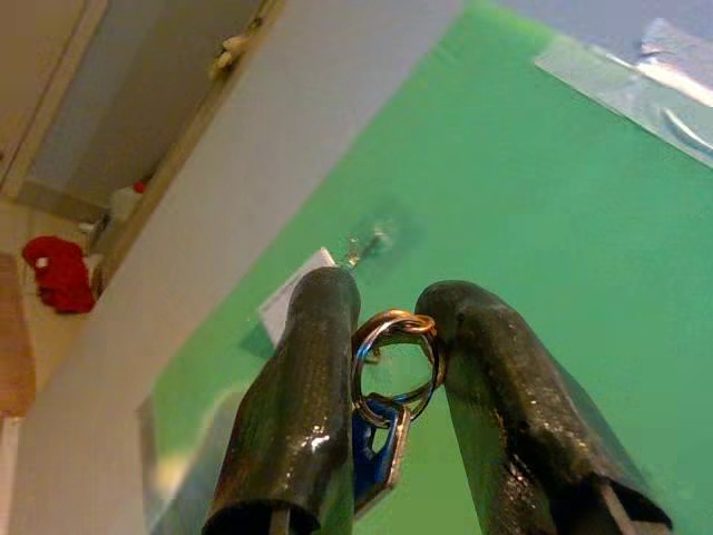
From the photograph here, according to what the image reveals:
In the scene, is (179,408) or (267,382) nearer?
(267,382)

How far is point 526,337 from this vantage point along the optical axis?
0.237 ft

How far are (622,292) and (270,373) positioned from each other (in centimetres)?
21.3

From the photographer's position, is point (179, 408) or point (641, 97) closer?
point (641, 97)

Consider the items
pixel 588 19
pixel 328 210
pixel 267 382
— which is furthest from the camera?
pixel 328 210

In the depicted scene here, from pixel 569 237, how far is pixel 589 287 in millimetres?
30

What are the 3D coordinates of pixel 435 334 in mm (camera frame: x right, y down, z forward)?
(16, 15, 92)

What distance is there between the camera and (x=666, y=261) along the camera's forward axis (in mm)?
213

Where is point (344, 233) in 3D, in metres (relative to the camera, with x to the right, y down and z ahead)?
(-0.008, -0.023, 0.366)

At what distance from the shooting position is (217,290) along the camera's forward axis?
494mm

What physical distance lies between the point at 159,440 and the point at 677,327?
477mm

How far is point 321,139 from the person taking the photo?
1.450 ft

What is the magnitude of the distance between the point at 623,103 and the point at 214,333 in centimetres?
40.2

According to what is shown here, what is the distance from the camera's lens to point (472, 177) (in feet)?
0.98

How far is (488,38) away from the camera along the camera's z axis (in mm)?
327

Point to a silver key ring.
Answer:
(391, 359)

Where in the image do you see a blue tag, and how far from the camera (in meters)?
(369,453), 0.089 meters

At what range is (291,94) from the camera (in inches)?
20.33

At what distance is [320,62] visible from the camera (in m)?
0.49
